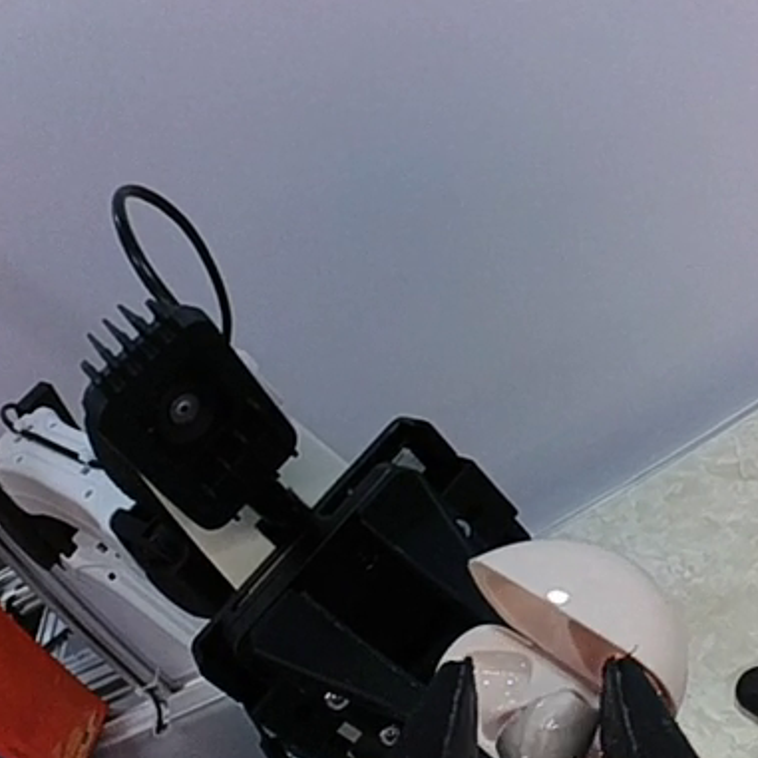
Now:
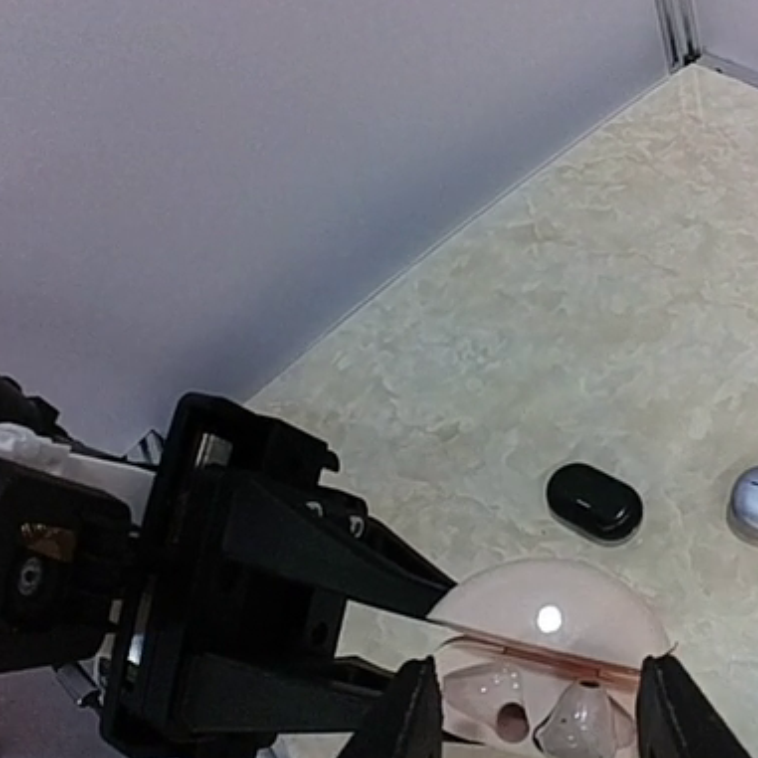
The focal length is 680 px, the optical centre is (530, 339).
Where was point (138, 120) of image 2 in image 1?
[425, 327]
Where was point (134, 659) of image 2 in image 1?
moved
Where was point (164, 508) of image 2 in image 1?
moved
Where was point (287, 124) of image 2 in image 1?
[546, 351]
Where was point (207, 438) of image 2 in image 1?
moved
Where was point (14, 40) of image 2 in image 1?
[332, 238]
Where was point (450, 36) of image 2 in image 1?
[686, 292]
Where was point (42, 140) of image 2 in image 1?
[341, 326]
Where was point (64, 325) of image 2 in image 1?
hidden
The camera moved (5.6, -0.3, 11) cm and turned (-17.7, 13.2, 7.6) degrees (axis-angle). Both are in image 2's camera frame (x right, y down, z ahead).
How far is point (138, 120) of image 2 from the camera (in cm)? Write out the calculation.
Same point in image 1: (425, 327)
Lens distortion: too large to triangulate
Depth by eye ≈ 44.7 cm
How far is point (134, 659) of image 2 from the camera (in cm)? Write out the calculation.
Same point in image 1: it moved, so can't triangulate
Depth by eye ≈ 13.8 cm
